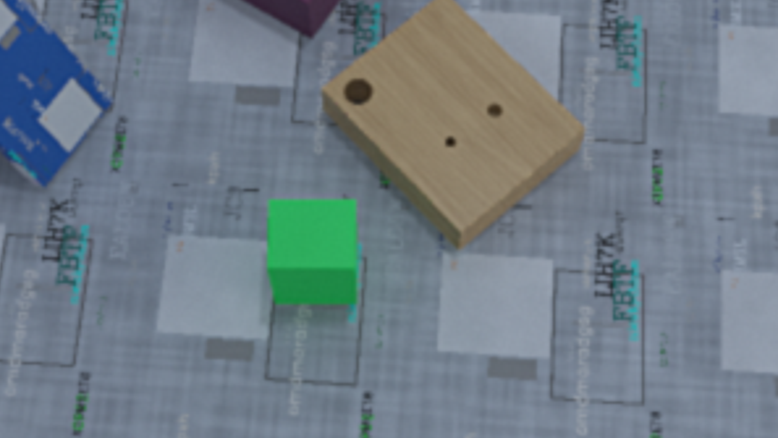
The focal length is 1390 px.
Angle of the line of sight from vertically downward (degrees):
22
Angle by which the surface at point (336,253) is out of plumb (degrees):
89
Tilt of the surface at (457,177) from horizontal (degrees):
0
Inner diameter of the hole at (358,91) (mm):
16
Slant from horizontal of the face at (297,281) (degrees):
90
